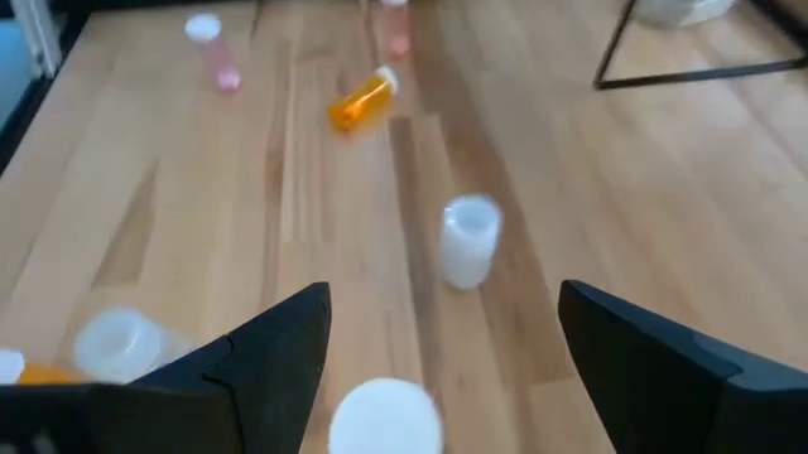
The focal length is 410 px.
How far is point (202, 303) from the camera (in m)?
0.261
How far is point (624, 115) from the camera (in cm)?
34.9
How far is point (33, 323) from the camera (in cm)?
25.4
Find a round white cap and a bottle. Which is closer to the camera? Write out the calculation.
Round white cap: pixel (385, 423), depth ≈ 16.2 cm
Bottle: pixel (366, 101), depth ≈ 34.5 cm
Comparison: 16.2 < 34.5
Closer: round white cap
